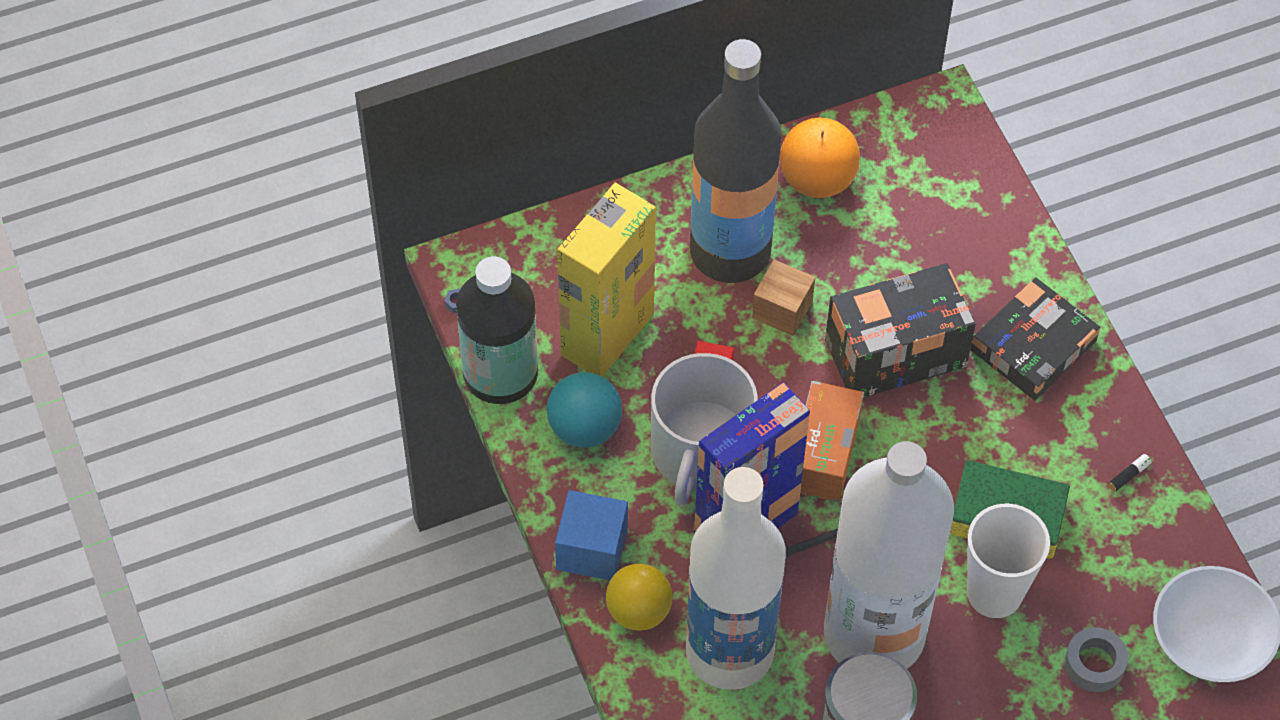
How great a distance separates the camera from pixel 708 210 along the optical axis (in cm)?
248.7

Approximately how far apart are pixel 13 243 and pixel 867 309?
1.331 metres

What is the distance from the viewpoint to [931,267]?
249.6 centimetres

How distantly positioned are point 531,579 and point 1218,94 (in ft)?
3.568

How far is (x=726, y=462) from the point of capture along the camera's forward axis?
2269mm

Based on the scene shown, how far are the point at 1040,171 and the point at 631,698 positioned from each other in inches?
51.33

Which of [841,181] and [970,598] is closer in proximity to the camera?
[970,598]

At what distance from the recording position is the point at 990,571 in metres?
2.316

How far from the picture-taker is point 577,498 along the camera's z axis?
2403 mm

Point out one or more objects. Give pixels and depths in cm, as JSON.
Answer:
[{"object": "mug", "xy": [693, 412], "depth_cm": 250.2}]

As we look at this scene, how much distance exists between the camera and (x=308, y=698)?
308.9 centimetres

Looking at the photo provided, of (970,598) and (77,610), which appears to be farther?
(77,610)

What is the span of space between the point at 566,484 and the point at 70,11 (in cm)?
139.7

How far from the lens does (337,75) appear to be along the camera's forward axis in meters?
3.519

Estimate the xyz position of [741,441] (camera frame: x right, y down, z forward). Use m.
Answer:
(0.083, 0.066, 2.279)

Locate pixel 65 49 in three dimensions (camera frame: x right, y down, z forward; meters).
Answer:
(-0.727, -0.393, 3.536)

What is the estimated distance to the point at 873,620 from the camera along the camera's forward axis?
228.2 centimetres

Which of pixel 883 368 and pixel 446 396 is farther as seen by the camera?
pixel 446 396
